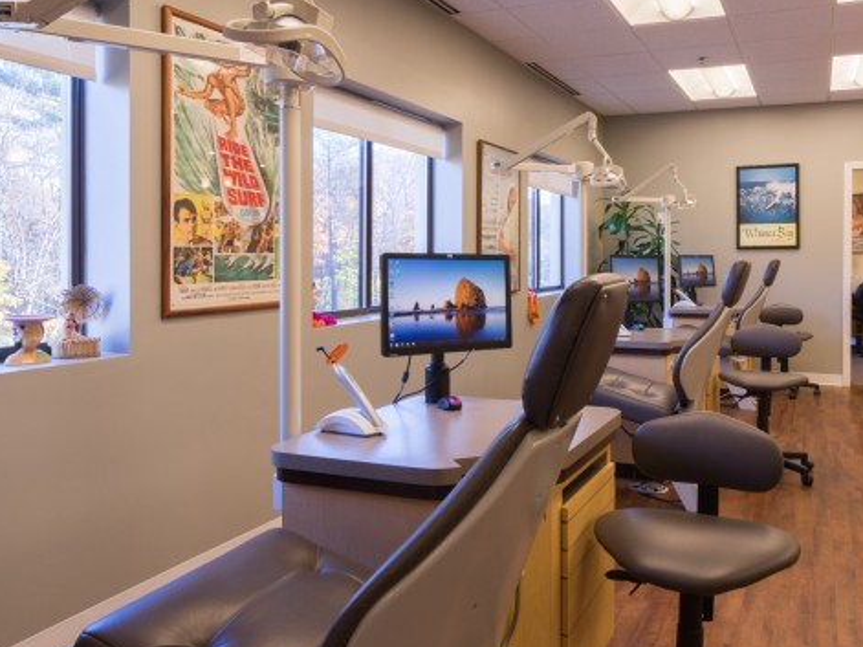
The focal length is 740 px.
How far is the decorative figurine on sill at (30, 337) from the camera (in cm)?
221.1
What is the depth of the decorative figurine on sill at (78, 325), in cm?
235.9
